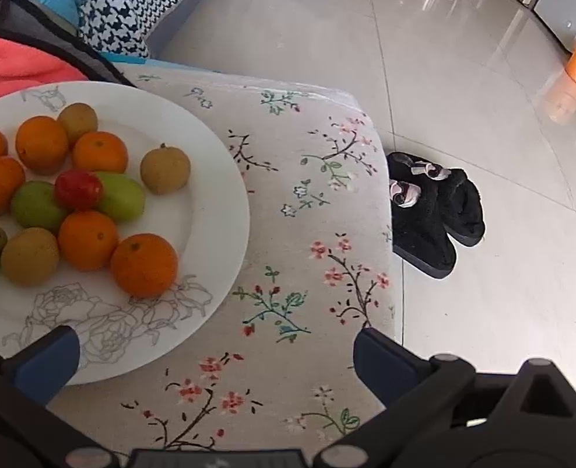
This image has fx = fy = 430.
camera-to-point (71, 243) distance (inches): 7.3
point (308, 47) ↔ point (306, 161) distance (inches): 33.2
point (347, 124) or point (278, 222) in front: point (278, 222)
3D distance between point (548, 58) and point (143, 315) (inches): 88.3
true distance point (278, 222) to point (347, 124) (inches): 4.6
point (548, 58) camera range (inches): 68.1
